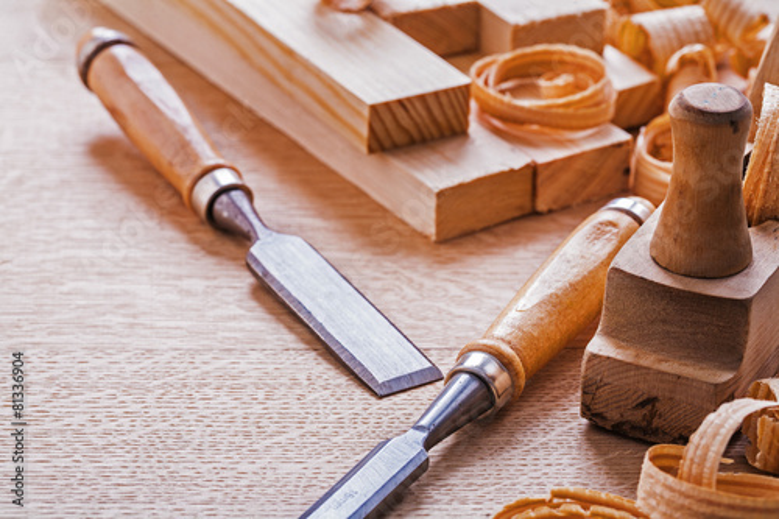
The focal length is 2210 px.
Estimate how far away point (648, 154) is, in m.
1.014
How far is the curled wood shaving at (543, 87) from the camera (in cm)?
105.3
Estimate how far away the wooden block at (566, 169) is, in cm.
100.8
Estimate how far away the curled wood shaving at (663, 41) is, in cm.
109.2
